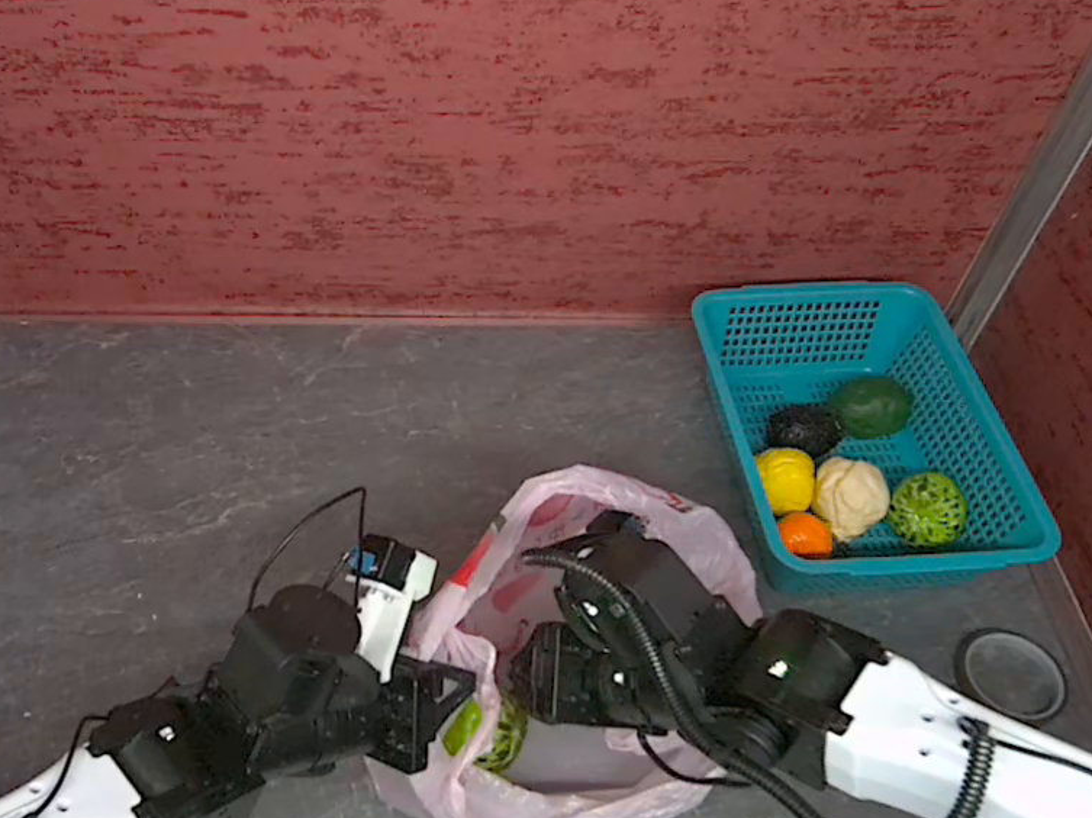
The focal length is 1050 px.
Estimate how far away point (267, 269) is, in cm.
121.6
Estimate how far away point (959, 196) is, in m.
1.144
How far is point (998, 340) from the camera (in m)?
1.219
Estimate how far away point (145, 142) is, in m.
1.075
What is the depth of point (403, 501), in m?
1.098
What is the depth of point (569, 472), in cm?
78.6
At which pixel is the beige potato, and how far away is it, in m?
(853, 495), 1.017 m
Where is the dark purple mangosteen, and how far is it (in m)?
(799, 427), 1.083 m
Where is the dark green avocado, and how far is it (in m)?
(872, 405), 1.095 m
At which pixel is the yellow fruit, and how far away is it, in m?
(791, 477), 1.028 m
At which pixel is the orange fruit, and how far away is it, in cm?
(802, 531), 99.2 cm
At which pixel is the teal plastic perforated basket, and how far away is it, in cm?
(866, 434), 111.4 cm
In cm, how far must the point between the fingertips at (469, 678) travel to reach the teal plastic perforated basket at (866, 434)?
58.4
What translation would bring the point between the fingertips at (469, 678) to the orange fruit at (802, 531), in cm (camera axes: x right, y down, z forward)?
32.7, -8.5, 22.0
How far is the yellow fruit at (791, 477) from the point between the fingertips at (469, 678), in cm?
43.8
